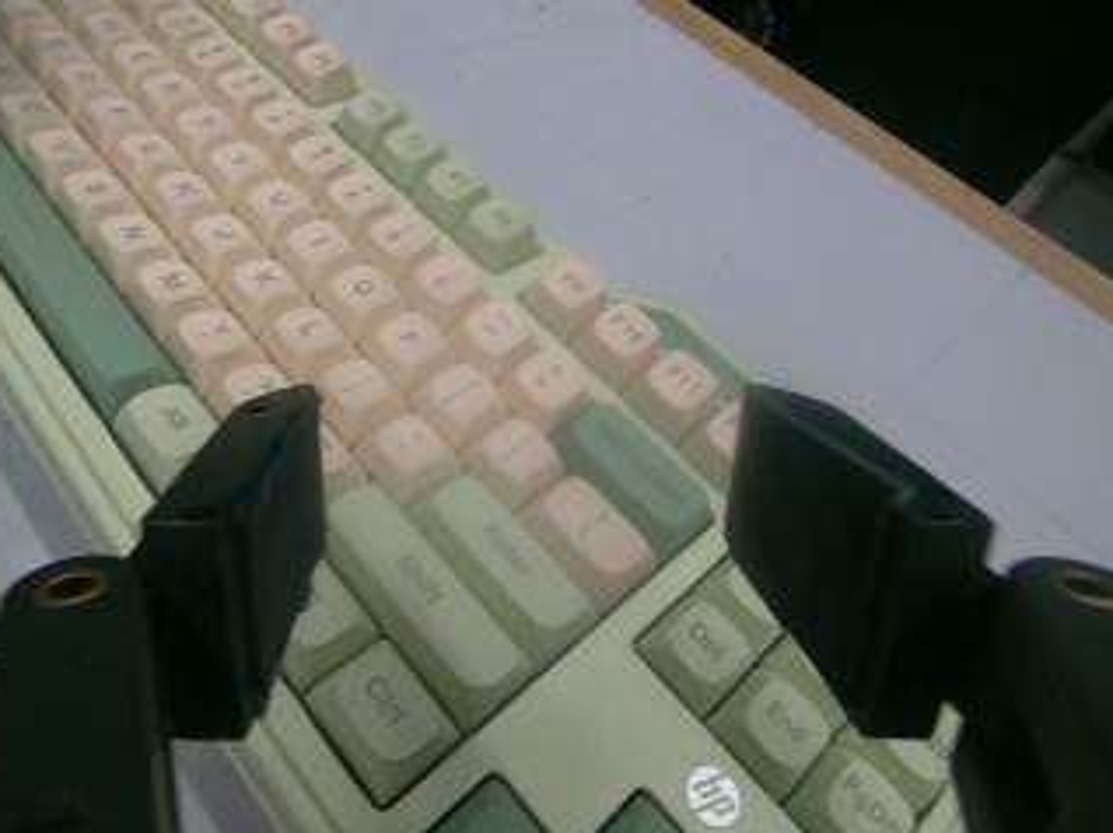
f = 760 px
Hauling the Ctrl key seen at (x=379, y=715) over to the green space bar, which side of the Ctrl key seen at (x=379, y=715) is the leading side, right or left? -> Left.
Does the green space bar sit sideways between the Ctrl key seen at (x=379, y=715) and the image's right edge? -> No.
